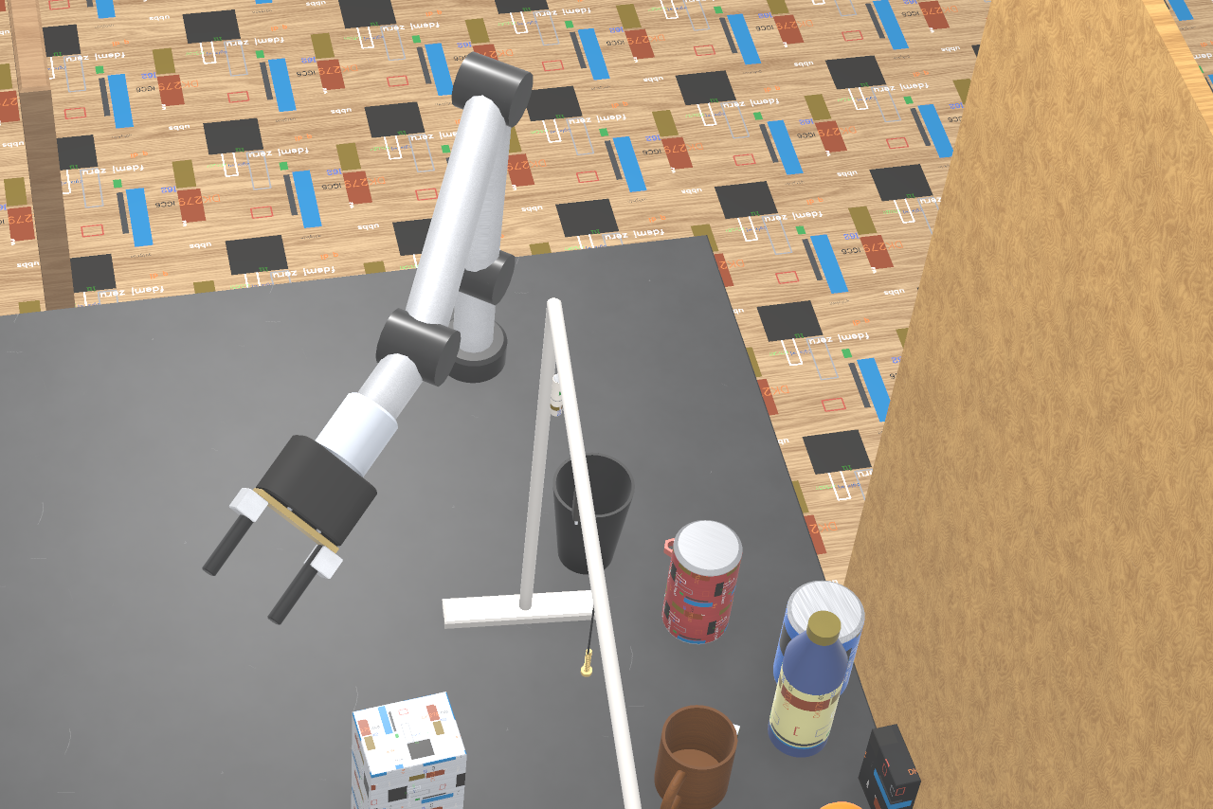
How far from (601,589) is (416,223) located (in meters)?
2.233

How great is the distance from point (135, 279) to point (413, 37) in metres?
0.714

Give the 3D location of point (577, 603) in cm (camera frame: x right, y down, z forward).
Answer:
(-2.8, 19.5, 258.1)

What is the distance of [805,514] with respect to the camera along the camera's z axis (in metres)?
3.896

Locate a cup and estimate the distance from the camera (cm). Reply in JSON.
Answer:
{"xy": [606, 504], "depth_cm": 261.7}

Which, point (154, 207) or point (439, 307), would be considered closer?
point (439, 307)

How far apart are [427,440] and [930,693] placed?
860 mm

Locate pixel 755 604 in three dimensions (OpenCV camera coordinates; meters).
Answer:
(0.148, 0.199, 2.612)

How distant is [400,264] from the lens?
4151 millimetres

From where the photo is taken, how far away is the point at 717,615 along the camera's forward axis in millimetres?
2541

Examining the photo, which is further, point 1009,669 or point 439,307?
point 1009,669

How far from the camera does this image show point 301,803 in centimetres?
242.7

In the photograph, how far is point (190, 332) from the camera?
2.781m

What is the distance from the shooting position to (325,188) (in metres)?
4.244

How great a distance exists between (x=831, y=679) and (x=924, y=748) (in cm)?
93.7

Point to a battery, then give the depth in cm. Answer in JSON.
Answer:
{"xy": [555, 398], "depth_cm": 221.1}

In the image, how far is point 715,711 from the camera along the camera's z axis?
7.997 feet

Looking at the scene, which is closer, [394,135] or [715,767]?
[715,767]

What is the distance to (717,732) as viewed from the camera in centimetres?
245.7
